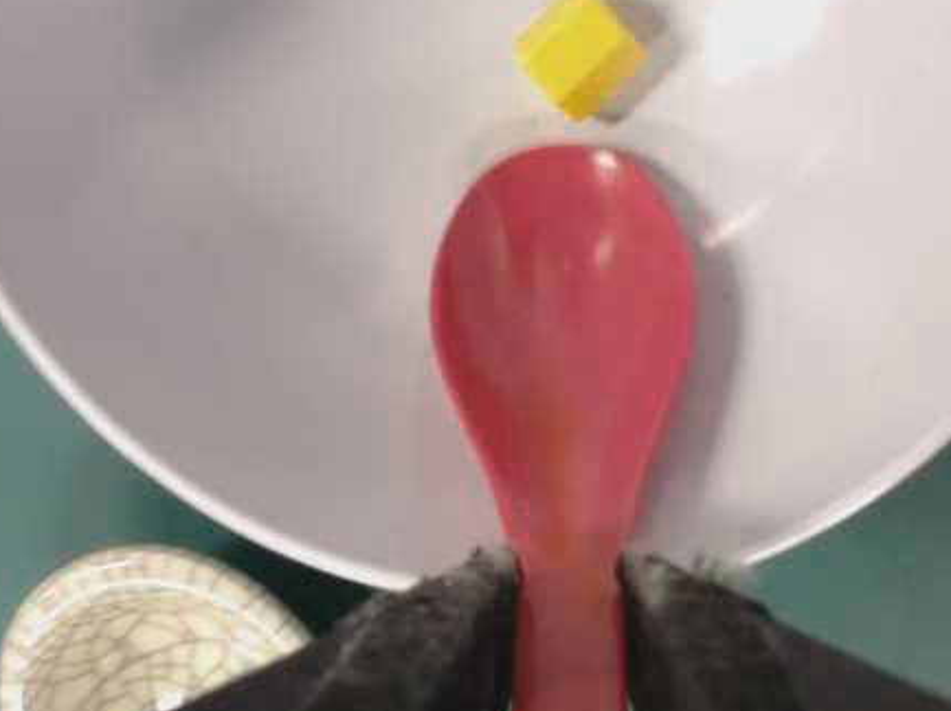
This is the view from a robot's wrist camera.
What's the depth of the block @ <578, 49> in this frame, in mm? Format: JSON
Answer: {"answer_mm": 221}
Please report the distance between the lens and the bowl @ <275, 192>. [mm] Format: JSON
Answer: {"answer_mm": 224}
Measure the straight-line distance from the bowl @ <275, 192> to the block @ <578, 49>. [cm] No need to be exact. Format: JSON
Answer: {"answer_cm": 5}
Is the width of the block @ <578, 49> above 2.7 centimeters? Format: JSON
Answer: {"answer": false}
